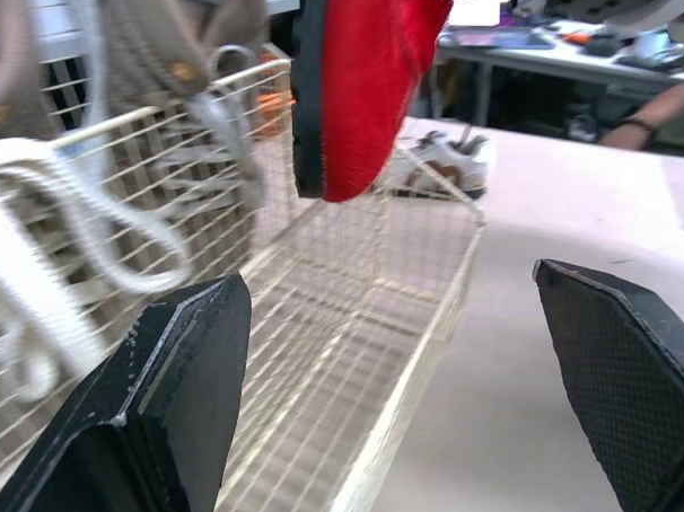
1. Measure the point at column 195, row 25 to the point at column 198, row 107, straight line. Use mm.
49 mm
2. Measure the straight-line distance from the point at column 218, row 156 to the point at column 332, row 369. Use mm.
161 mm
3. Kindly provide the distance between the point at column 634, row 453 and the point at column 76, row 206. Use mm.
158 mm
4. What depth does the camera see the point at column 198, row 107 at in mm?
205 mm
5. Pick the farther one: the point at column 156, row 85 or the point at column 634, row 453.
the point at column 156, row 85
